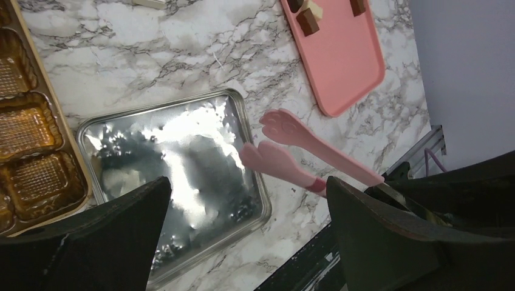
In image terms, to be aligned with the gripper, the gold tin at [45, 179] must travel to the right.
Sliding the pink tray at [340, 51] over to the gold tin at [45, 179] would move it in the image in this vertical direction: down.
Carrying the gold tin at [45, 179] to the pink tray at [340, 51] means a horizontal move to the right in the frame.
the depth move for the chocolate at [306, 19] to reach the gold tin at [45, 179], relative to the camera, is closer
